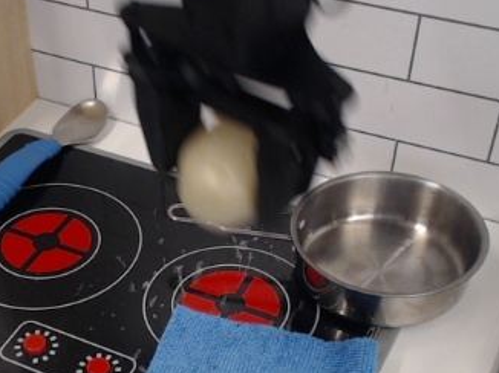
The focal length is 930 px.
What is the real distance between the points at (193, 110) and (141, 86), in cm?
3.3
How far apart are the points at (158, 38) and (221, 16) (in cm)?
3.8
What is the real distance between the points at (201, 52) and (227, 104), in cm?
2.6
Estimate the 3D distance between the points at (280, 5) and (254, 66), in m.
0.023
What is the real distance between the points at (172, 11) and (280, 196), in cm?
8.4
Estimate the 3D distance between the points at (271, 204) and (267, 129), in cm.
3.4
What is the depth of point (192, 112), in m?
0.392
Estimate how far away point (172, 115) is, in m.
0.382
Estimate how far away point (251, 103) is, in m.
0.350
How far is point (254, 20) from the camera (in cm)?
32.3
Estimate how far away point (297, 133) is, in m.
0.335
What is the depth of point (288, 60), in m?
0.335
